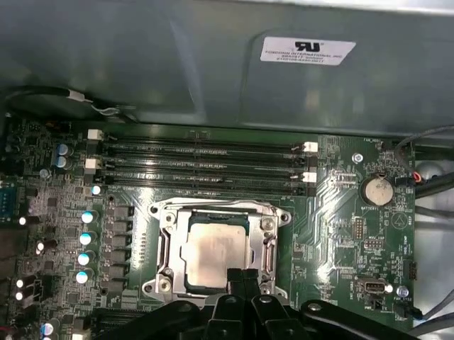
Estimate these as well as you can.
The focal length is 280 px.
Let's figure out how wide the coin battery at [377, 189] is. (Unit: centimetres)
roughly 2.3 cm
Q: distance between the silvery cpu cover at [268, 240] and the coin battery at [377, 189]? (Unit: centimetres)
roughly 8.6 cm
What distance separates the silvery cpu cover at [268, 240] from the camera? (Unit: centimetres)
roughly 19.6 cm
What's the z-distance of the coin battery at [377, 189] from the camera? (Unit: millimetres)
roughly 199 mm
